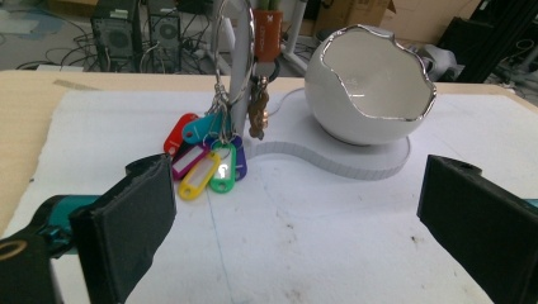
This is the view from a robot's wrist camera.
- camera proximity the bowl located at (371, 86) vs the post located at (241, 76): post
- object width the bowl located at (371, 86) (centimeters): 12.5
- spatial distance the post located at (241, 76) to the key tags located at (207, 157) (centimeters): 7.6
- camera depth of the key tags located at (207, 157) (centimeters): 24.2
